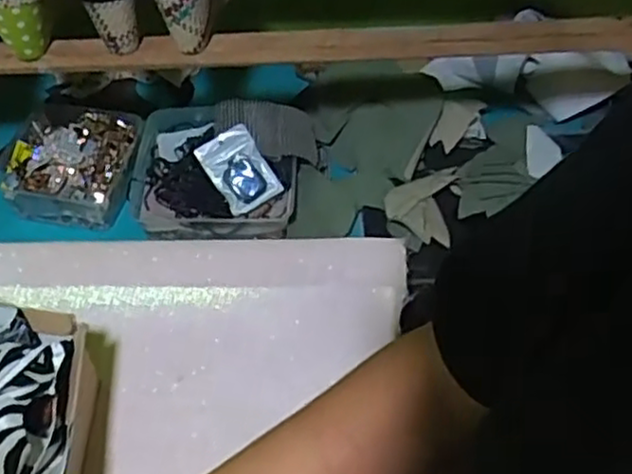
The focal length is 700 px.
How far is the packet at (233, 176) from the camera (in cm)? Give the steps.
Edges: (216, 136), (260, 205)
Real size ≈ 10.1 cm
Size in the image = sqrt((260 - 216)^2 + (205 - 136)^2) = 82 px
Depth = focal length * real size / size in the image = 700 * 10.1 / 82 = 86.2 cm
